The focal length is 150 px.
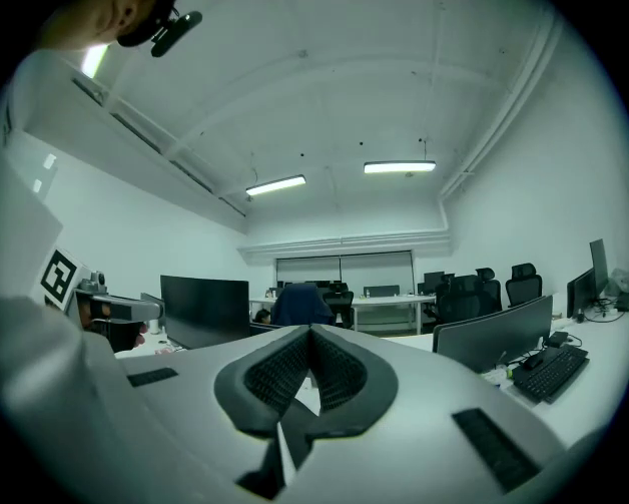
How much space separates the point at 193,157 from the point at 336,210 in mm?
3414

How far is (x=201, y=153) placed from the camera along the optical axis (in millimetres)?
2184

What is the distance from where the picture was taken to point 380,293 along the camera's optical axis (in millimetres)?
3123

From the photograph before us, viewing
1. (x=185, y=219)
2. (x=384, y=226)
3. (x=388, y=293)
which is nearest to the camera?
(x=185, y=219)

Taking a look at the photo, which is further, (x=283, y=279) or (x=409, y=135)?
(x=283, y=279)

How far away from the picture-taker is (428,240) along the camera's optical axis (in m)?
3.099

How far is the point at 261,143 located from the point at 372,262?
3448mm

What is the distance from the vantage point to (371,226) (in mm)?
3473

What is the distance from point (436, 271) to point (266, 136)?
175.04 inches

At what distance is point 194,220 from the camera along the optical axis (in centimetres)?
256.3

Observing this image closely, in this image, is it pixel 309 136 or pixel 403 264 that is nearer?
pixel 309 136

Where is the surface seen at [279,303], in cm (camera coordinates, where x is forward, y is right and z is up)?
(134.5, -32.1, -47.6)

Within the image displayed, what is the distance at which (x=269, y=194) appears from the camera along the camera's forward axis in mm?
3695

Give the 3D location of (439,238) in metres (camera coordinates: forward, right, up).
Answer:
(3.023, 2.998, 0.301)

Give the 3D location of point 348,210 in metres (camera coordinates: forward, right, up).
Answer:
(3.664, 0.844, 1.032)

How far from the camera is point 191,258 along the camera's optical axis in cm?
242.9

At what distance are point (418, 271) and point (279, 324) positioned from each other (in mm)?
3318

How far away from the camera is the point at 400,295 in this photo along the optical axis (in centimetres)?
312.7

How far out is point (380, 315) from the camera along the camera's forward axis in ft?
10.588

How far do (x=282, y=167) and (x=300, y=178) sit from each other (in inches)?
32.71

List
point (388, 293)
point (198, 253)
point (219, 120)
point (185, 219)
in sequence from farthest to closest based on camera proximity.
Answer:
point (388, 293), point (198, 253), point (185, 219), point (219, 120)

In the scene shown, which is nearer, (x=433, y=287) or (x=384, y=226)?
(x=433, y=287)

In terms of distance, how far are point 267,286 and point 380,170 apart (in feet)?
12.171
